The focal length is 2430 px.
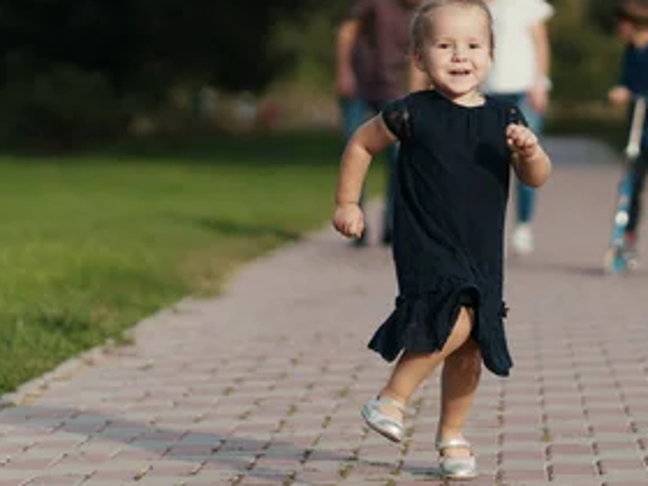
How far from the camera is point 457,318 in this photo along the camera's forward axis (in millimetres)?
7381

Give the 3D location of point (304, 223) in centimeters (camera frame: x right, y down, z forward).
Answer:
(-18, -18, 2196)

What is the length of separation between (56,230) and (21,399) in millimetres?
10028

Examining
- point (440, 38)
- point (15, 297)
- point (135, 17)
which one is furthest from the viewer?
point (135, 17)

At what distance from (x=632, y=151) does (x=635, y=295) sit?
1614mm

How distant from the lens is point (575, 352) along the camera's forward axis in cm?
1117

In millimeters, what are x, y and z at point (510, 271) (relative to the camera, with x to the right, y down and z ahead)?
(1228, 191, 16022)

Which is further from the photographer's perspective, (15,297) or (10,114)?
(10,114)

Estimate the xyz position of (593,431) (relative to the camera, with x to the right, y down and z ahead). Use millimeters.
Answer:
(950, 665, 8568)

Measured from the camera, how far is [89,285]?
1420cm

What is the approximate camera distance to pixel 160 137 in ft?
188

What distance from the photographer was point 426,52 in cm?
738

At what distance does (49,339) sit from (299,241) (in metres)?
8.12

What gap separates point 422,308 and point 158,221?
45.6 ft

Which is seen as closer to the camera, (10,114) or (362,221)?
(362,221)

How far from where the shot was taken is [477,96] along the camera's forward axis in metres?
7.54

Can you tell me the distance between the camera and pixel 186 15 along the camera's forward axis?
44972 millimetres

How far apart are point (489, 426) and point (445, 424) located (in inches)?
49.5

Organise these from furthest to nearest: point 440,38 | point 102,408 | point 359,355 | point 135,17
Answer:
point 135,17
point 359,355
point 102,408
point 440,38

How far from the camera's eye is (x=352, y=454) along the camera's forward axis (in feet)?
26.6

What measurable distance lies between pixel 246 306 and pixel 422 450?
5.52 meters

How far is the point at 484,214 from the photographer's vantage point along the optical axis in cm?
746

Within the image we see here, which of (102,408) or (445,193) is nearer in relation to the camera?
(445,193)
